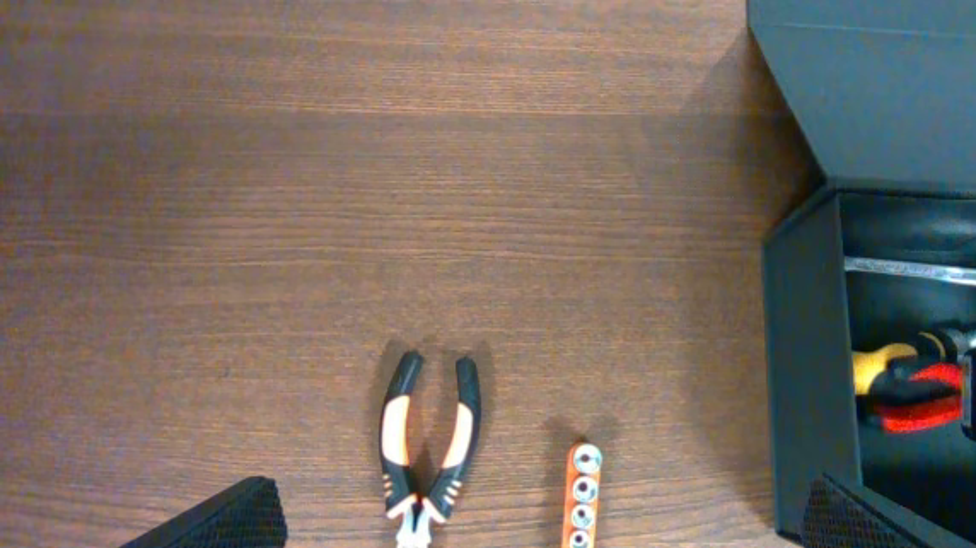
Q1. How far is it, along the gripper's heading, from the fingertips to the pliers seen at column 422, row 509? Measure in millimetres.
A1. about 153 mm

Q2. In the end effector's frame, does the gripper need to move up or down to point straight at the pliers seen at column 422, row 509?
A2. down

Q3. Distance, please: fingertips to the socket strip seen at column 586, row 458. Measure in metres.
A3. about 0.221 m

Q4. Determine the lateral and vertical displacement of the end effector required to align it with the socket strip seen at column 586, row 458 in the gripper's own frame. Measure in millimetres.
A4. right by 22 mm / down by 139 mm

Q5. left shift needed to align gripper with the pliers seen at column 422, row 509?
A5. yes

